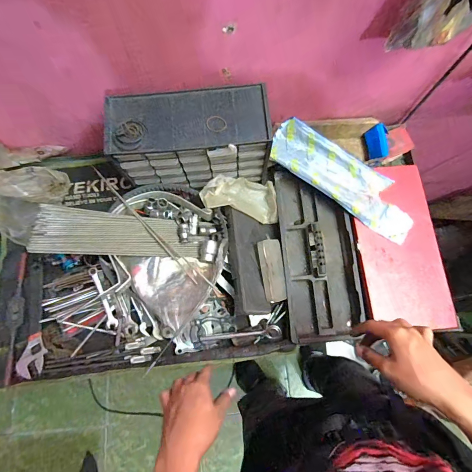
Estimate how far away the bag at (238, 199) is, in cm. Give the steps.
Endpoints: (199, 194), (276, 203)
Physical size ≈ 17.5 cm
Size in the image = √((276 - 199)² + (203 - 194)²) = 78 px
Focal length ≈ 300 px
Distance from the camera = focal length · physical size / size in the image = 300 · 17.5 / 78 = 67.3 cm
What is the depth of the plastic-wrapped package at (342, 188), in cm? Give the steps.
Endpoints: (276, 131), (412, 226)
Physical size ≈ 37.7 cm
Size in the image = √((412 - 276)² + (226 - 131)²) = 166 px
Distance from the camera = focal length · physical size / size in the image = 300 · 37.7 / 166 = 68.1 cm
